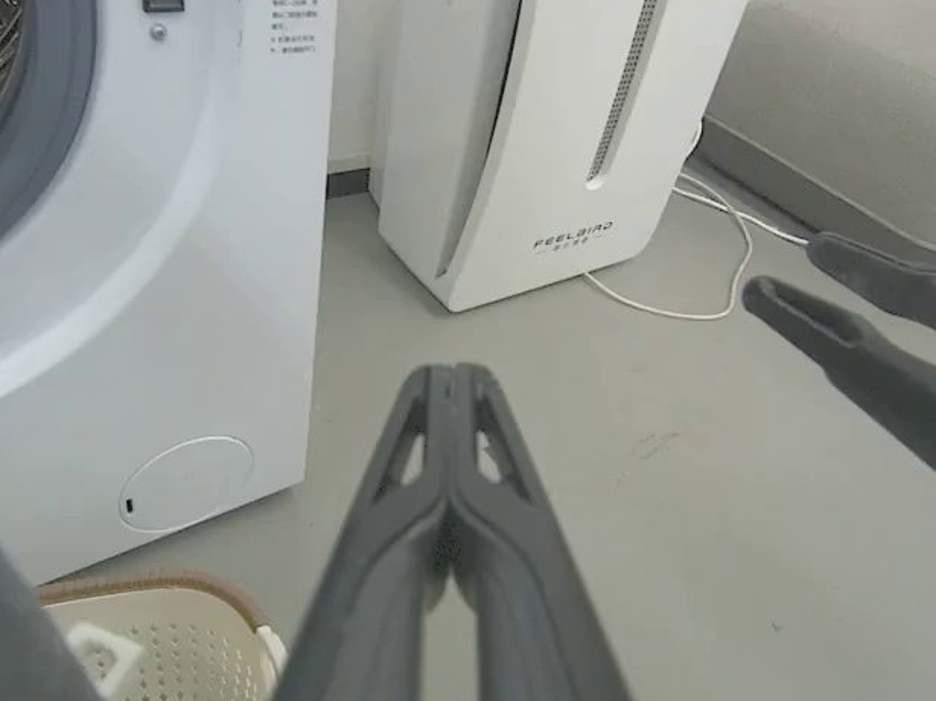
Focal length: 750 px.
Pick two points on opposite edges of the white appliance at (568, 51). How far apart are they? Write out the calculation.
Actual size ≈ 39.7 cm
Edges: (397, 20), (714, 79)
Size in pixels = √((714 − 397)² + (79 − 20)²) = 322 px
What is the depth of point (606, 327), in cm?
103.7
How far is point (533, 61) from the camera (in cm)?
75.6
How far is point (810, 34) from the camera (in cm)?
124.7
